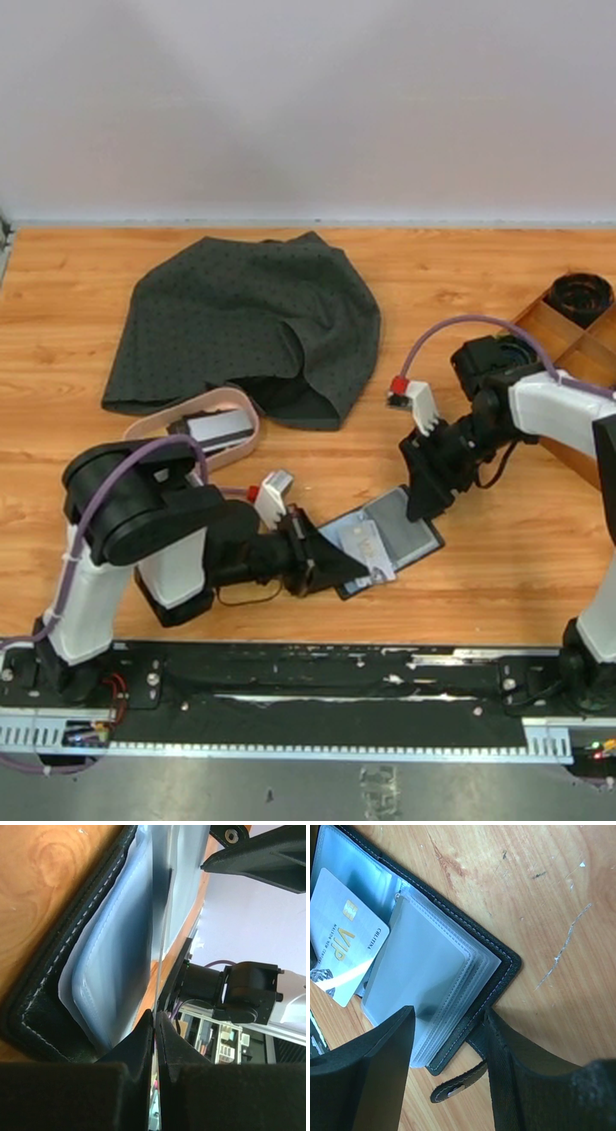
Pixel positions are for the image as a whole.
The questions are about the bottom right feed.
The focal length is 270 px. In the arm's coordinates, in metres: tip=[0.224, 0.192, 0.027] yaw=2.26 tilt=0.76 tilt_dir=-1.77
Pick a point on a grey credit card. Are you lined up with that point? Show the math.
Grey credit card: at (343, 943)
Where the gripper would land if lowered straight down: (447, 1012)
Gap right in the picture ~ -0.078 m
Gap up in the picture ~ 0.032 m
Picture right, in the arm's axes = (cos(yaw), sin(yaw)) = (cos(2.26), sin(2.26)) = (-0.636, 0.772)
Picture up, in the arm's axes = (-sin(yaw), cos(yaw)) = (-0.772, -0.636)
Move = gap right * picture right + gap up * picture up = -0.078 * (-0.636, 0.772) + 0.032 * (-0.772, -0.636) = (0.025, -0.081) m
New position = tip + move = (0.224, 0.192) + (0.025, -0.081) = (0.249, 0.111) m
Length of the move = sqrt(0.025**2 + (-0.081)**2) = 0.085 m
Lined up (within 0.02 m)? 0.085 >= 0.02, so no
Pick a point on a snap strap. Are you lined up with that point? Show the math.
Snap strap: at (458, 1087)
Where the gripper would land if lowered straight down: (447, 1012)
Gap right in the picture ~ 0.004 m
Gap up in the picture ~ -0.050 m
Picture right, in the arm's axes = (cos(yaw), sin(yaw)) = (cos(2.26), sin(2.26)) = (-0.636, 0.772)
Picture up, in the arm's axes = (-sin(yaw), cos(yaw)) = (-0.772, -0.636)
Move = gap right * picture right + gap up * picture up = 0.004 * (-0.636, 0.772) + (-0.050) * (-0.772, -0.636) = (0.036, 0.035) m
New position = tip + move = (0.224, 0.192) + (0.036, 0.035) = (0.260, 0.227) m
Length of the move = sqrt(0.036**2 + 0.035**2) = 0.050 m
Lined up (within 0.02 m)? 0.050 >= 0.02, so no
